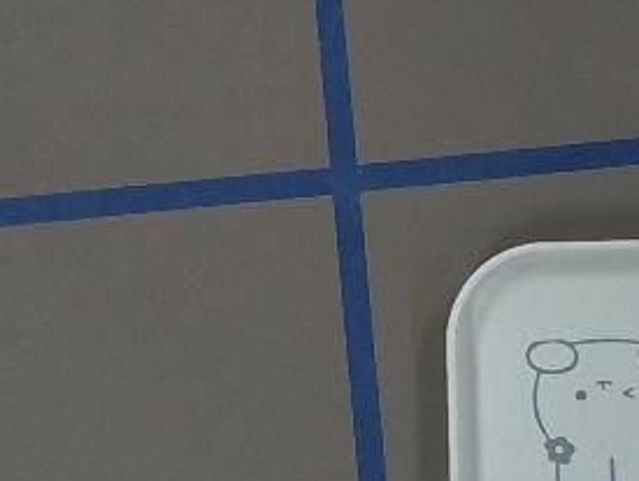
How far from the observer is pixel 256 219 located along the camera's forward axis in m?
0.393

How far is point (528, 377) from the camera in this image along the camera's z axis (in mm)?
384

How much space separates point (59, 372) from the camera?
1.310 ft

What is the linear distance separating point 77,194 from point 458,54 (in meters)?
0.145

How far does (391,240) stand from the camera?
0.390 m

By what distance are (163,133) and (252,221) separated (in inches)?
1.77

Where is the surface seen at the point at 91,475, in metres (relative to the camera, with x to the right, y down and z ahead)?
(-0.079, 0.081, 0.399)

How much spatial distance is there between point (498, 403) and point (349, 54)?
0.136m

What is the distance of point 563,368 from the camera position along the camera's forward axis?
38.4cm

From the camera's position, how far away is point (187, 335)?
1.298 ft

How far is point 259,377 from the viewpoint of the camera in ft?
1.293

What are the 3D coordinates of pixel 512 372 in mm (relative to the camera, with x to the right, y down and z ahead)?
(69, 47, 385)

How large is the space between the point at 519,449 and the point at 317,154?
12.7cm

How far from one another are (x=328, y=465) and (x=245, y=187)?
103mm

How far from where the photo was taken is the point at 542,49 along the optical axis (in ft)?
1.265

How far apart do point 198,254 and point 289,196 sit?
0.125 feet

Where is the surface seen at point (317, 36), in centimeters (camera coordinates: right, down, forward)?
(-0.1, -7.4, 39.1)

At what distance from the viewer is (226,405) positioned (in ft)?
1.296
